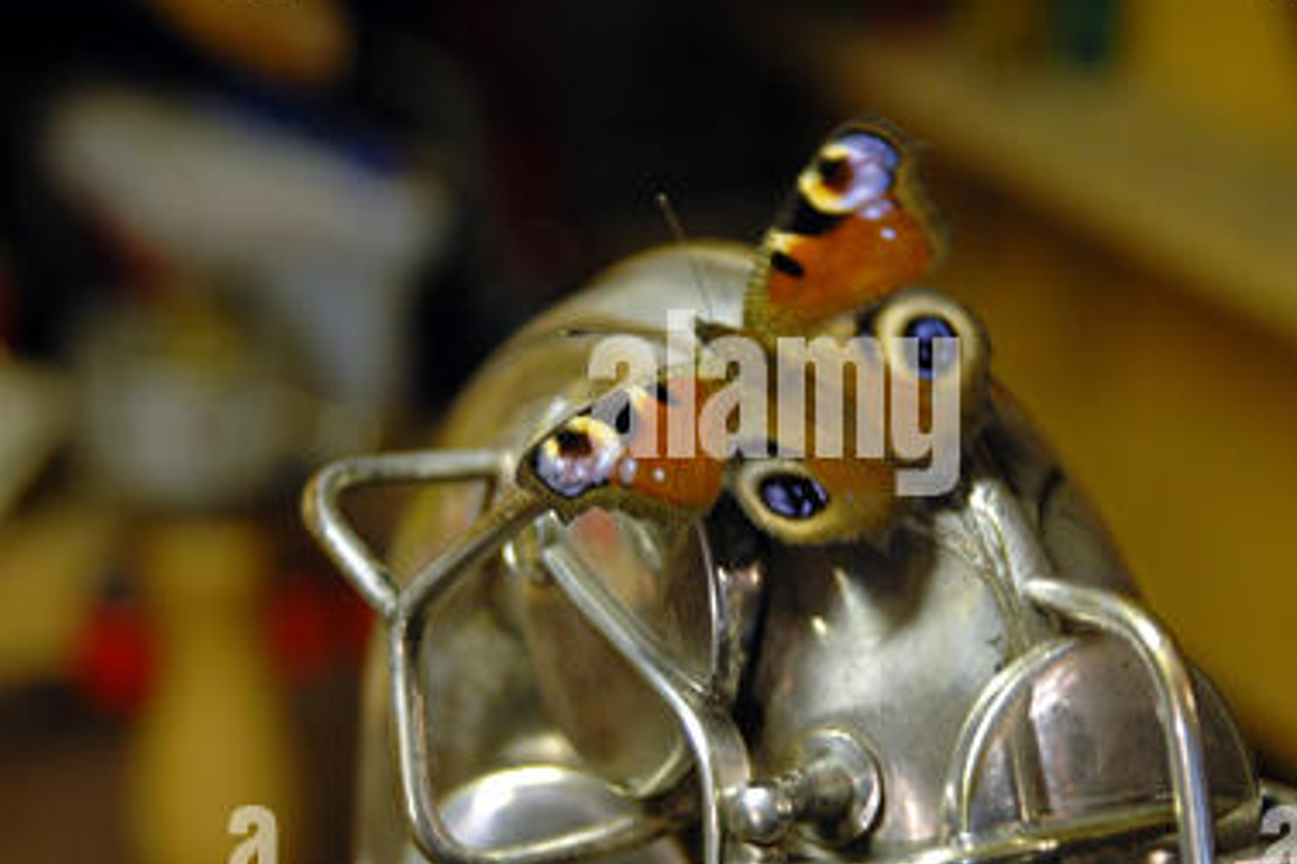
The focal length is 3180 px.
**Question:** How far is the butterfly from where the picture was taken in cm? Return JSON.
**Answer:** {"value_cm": 32.1}

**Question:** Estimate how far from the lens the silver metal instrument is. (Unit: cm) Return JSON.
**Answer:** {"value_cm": 33.3}

